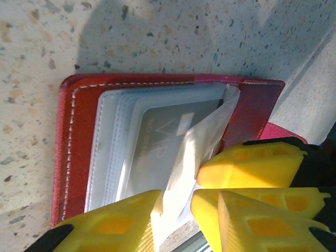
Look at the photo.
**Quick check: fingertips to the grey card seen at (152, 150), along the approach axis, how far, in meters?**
0.015m

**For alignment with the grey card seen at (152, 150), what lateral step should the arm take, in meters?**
0.016m to the left

